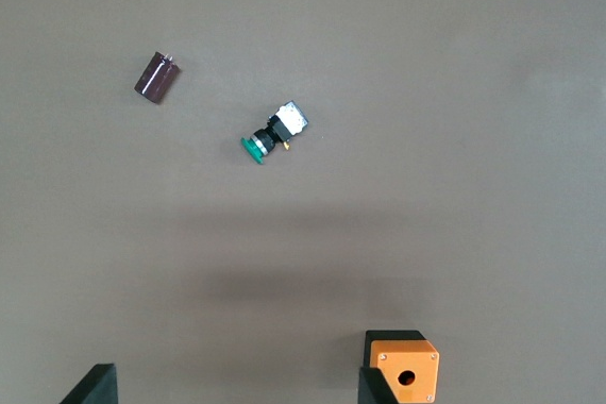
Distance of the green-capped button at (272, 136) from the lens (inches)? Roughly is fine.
19in.
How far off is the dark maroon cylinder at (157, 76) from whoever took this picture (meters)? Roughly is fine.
Close to 0.47m.
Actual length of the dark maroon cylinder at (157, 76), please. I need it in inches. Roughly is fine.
Maybe 2in.
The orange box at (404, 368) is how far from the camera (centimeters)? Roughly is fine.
Its depth is about 51cm.
